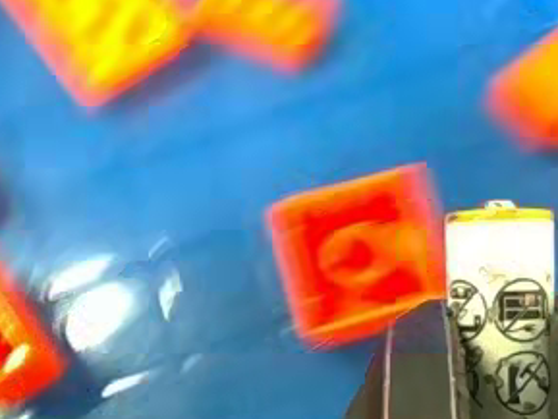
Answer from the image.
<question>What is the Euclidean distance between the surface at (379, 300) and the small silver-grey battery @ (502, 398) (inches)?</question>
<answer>Close to 3.0 inches.</answer>
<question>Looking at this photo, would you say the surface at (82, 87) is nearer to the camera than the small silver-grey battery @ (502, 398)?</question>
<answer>No</answer>
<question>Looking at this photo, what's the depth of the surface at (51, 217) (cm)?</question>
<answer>I'd say 19.5 centimetres.</answer>
